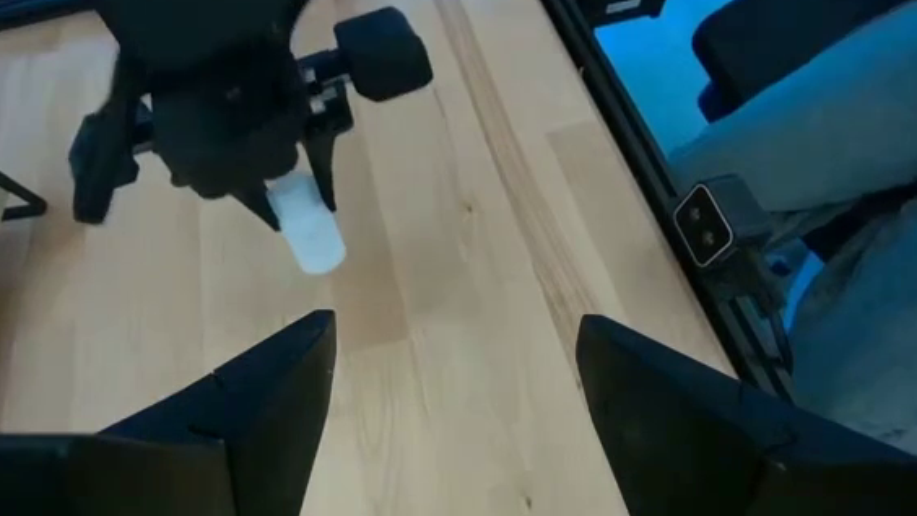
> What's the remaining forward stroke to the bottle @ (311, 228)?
Approx. 0.221 metres
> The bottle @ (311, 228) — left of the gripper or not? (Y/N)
Y
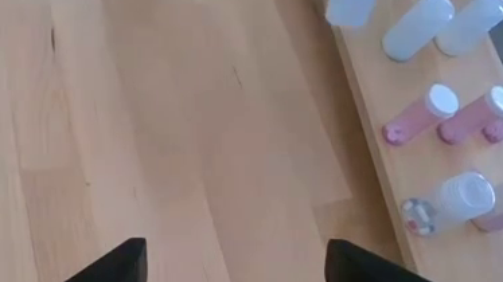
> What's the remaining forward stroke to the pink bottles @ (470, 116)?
Approx. 0.276 metres
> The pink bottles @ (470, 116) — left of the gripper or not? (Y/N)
N
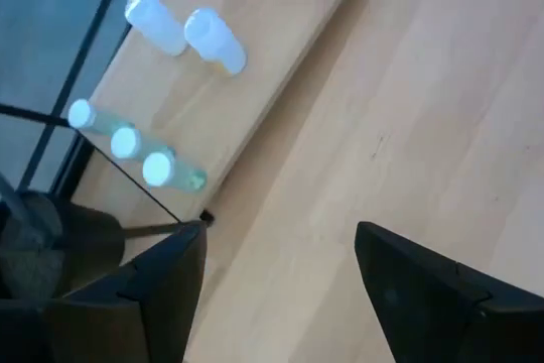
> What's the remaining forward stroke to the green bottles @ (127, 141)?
Approx. 0.167 metres
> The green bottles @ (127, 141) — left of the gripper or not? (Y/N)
Y
